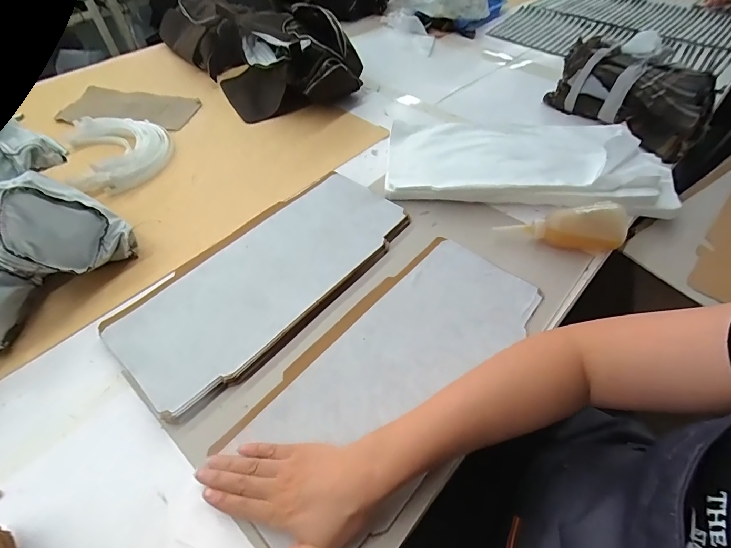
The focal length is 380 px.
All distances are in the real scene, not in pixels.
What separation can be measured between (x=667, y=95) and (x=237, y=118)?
829 millimetres

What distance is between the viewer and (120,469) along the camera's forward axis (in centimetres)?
39.4

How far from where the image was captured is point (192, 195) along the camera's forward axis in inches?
25.81

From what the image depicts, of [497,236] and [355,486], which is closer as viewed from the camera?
[355,486]

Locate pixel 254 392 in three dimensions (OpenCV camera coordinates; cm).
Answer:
(-13.0, 13.8, 44.1)

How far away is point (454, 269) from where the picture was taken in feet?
1.751

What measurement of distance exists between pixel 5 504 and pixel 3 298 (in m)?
0.246

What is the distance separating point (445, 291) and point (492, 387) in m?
0.183

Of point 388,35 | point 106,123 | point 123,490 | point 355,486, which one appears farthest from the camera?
point 388,35

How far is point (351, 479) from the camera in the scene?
12.76 inches

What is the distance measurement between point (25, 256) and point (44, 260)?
0.023m

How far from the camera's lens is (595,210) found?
534 mm

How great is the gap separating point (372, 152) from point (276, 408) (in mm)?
492

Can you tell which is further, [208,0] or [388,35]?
[388,35]

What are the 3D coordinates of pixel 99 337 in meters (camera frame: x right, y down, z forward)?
(-0.334, 0.080, 0.473)

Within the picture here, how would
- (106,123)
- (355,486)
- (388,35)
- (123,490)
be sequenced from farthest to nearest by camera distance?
(388,35), (106,123), (123,490), (355,486)

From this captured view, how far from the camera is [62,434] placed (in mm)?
415

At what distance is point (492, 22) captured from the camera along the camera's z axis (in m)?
1.143

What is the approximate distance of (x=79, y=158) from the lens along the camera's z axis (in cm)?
73.5

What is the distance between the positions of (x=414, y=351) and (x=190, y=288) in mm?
317

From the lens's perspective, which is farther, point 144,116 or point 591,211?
point 144,116

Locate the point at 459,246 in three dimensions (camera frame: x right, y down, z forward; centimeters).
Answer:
(14.0, -4.0, 56.2)

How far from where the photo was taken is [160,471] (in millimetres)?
392
